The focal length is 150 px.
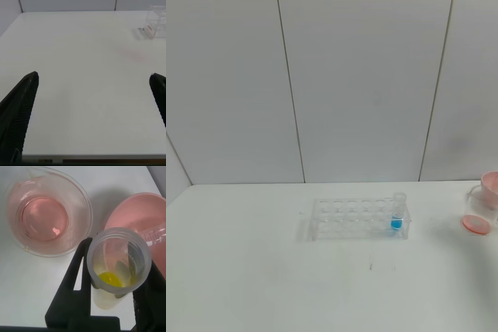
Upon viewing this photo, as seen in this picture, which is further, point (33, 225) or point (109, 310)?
point (109, 310)

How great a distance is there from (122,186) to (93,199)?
2.52 inches

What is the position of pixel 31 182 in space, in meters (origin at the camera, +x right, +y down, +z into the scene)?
(-0.074, -0.097, 0.226)

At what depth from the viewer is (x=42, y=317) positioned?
256 mm

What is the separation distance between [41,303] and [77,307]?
0.204m

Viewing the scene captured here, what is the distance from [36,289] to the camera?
247 mm

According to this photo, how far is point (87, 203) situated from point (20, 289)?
0.175 m

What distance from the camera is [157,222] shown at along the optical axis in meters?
0.254

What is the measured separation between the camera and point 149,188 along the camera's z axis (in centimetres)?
28.5

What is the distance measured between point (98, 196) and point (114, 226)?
0.059 metres

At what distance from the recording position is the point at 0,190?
216mm

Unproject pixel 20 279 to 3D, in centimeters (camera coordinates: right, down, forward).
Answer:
(-9.4, 4.7, 23.9)

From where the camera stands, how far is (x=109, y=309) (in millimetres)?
294

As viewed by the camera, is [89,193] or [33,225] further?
[89,193]

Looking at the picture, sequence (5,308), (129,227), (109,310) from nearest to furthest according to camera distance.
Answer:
(5,308) < (129,227) < (109,310)

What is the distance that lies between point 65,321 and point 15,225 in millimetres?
196

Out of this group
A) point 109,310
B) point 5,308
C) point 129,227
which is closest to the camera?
point 5,308

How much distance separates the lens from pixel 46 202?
0.234m

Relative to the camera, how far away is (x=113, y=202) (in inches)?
10.50

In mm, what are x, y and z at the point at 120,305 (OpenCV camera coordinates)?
(79, 116, 302)

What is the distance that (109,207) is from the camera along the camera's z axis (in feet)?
0.873

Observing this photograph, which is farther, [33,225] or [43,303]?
[43,303]

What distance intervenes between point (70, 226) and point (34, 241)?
6.1 cm
